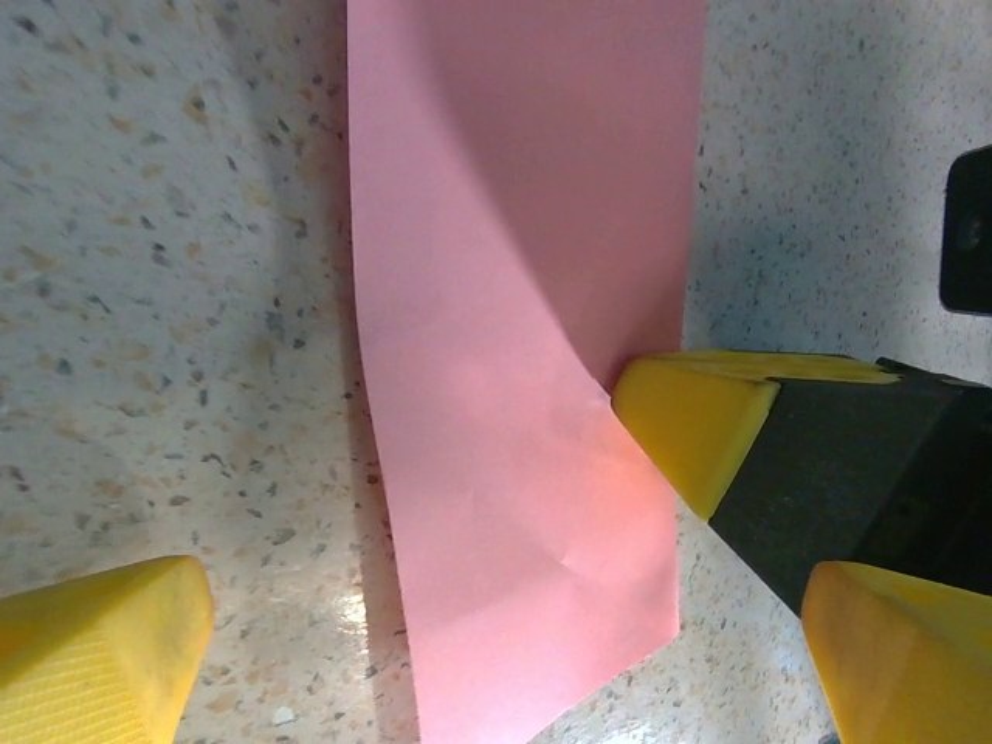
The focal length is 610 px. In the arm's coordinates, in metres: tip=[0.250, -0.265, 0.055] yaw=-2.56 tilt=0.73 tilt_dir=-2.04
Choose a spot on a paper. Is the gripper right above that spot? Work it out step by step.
Paper: at (521, 135)
Where the gripper would land: (377, 510)
Offset right in the image ≈ 0.037 m
Offset up in the image ≈ 0.082 m
Image right, in the arm's axes = (cos(yaw), sin(yaw)) = (cos(-2.56), sin(-2.56)) = (-0.836, -0.549)
Image up, in the arm's axes = (-sin(yaw), cos(yaw)) = (0.549, -0.836)
Move = offset right × image right + offset up × image up = 0.037 × (-0.836, -0.549) + 0.082 × (0.549, -0.836) = (0.014, -0.089) m
Goal = tip + move = (0.250, -0.265) + (0.014, -0.089) = (0.264, -0.354) m
Distance to move = √(0.014² + (-0.089)²) = 0.090 m
Lined up (within 0.02 m)? 0.090 ≥ 0.02, so no
